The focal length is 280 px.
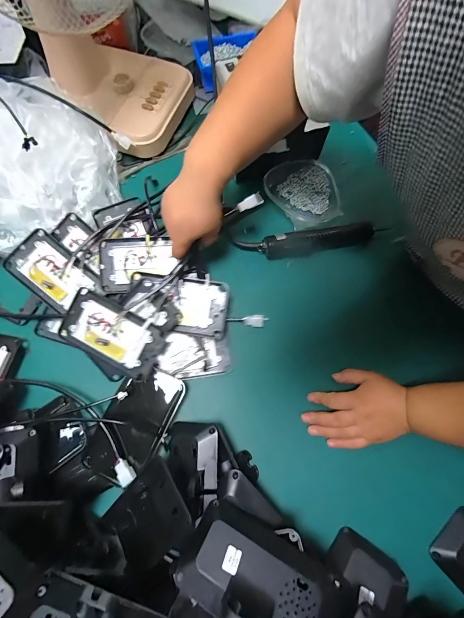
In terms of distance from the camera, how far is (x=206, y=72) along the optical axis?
602 mm

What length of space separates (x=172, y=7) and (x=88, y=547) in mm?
1063

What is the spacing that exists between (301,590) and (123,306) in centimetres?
40.2

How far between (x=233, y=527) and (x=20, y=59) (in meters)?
0.882

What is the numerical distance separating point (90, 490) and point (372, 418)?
404mm

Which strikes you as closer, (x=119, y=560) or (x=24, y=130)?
(x=119, y=560)

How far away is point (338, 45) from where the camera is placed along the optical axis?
25.5 centimetres

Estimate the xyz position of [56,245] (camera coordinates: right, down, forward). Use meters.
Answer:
(-0.290, -0.104, 0.458)

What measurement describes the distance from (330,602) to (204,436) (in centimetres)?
23.4

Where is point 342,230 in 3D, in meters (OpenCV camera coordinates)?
(0.201, -0.144, 0.508)

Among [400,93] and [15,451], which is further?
[15,451]

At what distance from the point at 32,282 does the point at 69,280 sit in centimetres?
5.5

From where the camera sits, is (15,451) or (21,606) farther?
(15,451)

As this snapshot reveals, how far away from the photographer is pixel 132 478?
37.2cm

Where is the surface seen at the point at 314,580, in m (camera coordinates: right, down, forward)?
(0.088, 0.289, 0.296)

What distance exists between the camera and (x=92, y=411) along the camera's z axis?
1.327 feet

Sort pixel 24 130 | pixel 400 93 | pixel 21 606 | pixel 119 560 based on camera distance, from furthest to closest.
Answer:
pixel 24 130, pixel 119 560, pixel 21 606, pixel 400 93

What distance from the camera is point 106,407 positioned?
0.411m

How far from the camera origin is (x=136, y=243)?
17.71 inches

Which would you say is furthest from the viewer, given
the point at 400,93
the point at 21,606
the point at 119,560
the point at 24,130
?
the point at 24,130

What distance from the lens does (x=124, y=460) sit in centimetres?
38.2

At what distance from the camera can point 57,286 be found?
1.482 feet

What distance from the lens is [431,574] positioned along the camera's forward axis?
39.1cm
